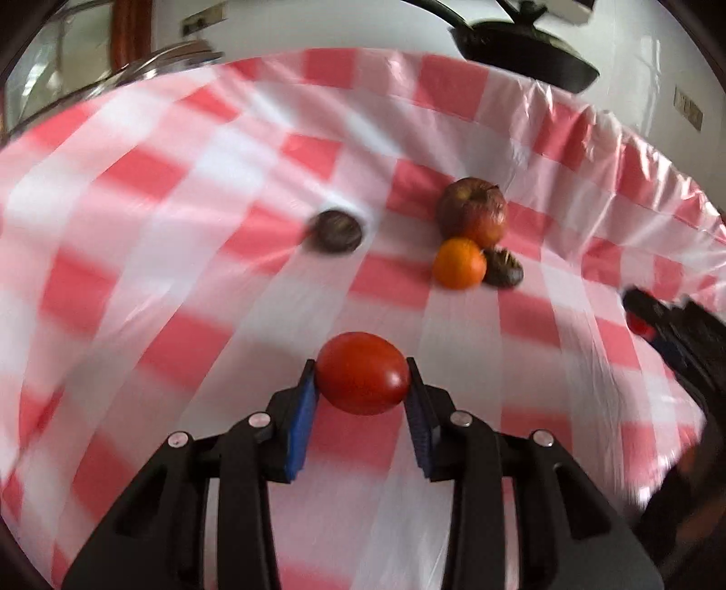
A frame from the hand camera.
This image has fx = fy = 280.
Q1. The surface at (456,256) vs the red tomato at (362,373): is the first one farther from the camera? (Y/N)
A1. Y.

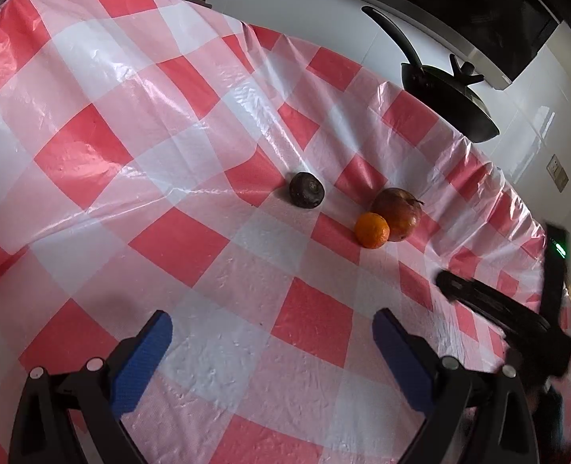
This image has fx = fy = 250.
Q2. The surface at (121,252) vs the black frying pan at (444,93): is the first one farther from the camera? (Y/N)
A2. N.

